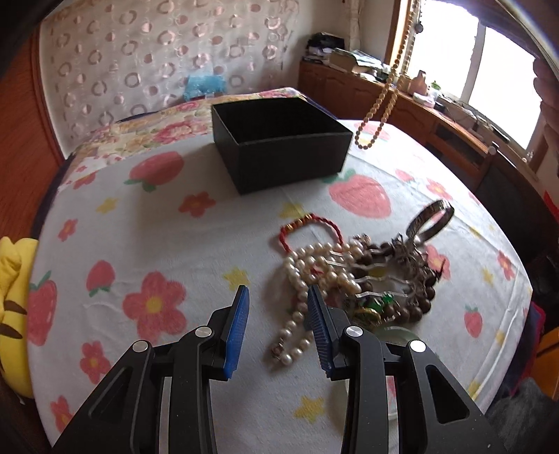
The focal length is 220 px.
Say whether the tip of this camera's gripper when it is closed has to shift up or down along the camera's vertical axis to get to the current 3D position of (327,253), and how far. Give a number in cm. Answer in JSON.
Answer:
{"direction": "up", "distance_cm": 2.2}

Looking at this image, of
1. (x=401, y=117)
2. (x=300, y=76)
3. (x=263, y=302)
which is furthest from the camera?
(x=300, y=76)

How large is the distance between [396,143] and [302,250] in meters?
0.33

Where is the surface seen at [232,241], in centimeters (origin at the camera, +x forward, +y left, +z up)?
(17.3, 3.8, -0.3)

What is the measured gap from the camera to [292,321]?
5.42 inches

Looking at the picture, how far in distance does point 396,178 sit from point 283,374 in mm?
273

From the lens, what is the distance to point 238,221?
18.7 cm

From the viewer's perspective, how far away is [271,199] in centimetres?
20.7

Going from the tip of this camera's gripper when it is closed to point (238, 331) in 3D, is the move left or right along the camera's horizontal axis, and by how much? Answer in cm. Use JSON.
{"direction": "left", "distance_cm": 1.7}

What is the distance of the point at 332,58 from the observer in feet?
4.38

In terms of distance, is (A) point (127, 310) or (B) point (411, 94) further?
(B) point (411, 94)

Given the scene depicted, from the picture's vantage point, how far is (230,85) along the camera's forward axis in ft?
5.26

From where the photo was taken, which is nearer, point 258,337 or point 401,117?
point 258,337

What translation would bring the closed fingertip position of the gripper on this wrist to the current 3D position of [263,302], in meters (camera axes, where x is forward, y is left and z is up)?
(0.014, 0.010, -0.010)

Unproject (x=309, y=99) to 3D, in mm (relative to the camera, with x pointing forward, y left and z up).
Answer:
(1172, -192, 890)

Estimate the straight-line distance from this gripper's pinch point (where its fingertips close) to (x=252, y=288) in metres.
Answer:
0.03

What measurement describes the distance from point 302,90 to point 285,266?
230.7 centimetres

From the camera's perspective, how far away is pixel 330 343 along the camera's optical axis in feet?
0.24

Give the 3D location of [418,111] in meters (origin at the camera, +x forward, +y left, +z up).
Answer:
(0.948, -0.857, 0.775)

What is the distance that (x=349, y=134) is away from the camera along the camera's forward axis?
0.20 m

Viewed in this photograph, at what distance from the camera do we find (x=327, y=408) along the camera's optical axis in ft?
0.33

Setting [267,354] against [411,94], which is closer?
[267,354]

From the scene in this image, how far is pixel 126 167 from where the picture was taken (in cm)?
23.1

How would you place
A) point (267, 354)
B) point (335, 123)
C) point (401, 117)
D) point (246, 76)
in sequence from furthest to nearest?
point (246, 76), point (401, 117), point (335, 123), point (267, 354)

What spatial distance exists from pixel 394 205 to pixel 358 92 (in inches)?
62.82

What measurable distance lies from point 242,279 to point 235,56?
2106 mm

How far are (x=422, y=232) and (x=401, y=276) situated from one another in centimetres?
6.9
